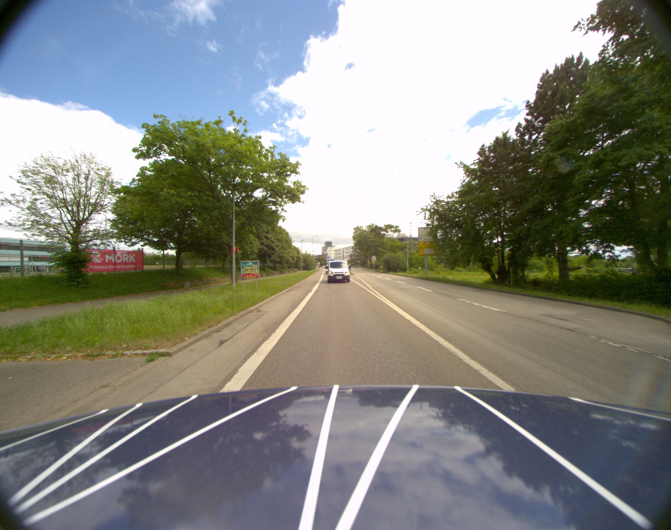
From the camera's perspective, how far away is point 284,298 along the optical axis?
40.0ft

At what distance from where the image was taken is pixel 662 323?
21.5 feet

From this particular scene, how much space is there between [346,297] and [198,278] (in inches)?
718

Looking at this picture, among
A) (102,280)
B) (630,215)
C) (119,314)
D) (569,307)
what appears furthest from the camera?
(102,280)

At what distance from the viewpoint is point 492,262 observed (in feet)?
78.5

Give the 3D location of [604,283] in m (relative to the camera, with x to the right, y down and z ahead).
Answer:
(15.56, 0.91, 13.67)

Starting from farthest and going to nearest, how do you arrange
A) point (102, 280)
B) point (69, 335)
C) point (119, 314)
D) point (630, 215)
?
point (102, 280), point (630, 215), point (119, 314), point (69, 335)

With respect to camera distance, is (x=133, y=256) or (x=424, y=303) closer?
(x=424, y=303)

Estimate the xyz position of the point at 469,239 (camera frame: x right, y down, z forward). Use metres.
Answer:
(12.23, -2.60, 21.76)

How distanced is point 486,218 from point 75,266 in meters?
27.3

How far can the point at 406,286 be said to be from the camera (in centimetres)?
1719

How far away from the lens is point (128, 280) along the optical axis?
16531 millimetres

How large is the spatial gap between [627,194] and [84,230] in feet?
85.2

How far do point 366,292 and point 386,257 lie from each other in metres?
34.0

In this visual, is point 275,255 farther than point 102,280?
Yes

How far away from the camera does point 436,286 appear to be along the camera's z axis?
1799cm

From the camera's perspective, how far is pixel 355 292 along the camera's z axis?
45.5 feet

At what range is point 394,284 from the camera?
18.8 metres

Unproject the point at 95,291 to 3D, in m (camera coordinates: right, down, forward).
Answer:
(-13.78, 1.33, 13.45)

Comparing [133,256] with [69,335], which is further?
[133,256]

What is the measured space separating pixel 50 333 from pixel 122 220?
1677 centimetres

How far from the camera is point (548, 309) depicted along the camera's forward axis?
867 cm

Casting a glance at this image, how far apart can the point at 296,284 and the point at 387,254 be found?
102ft
